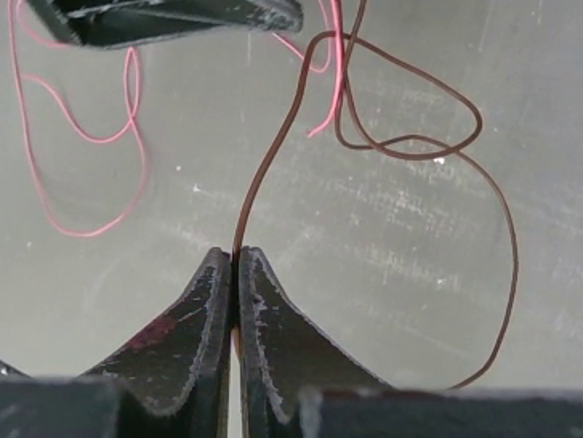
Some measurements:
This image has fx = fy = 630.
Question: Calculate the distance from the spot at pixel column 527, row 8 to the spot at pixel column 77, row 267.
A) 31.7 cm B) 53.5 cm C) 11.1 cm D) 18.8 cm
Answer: A

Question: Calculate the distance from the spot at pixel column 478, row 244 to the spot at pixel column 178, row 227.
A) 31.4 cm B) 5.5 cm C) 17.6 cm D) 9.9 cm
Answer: C

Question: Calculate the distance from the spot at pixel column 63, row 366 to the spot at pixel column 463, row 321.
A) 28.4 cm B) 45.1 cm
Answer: A

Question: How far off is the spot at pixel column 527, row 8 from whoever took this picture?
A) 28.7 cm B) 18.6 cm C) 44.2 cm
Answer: A

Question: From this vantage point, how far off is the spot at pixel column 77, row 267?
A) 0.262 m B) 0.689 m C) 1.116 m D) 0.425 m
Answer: D

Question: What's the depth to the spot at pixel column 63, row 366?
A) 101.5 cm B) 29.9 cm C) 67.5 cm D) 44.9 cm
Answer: D

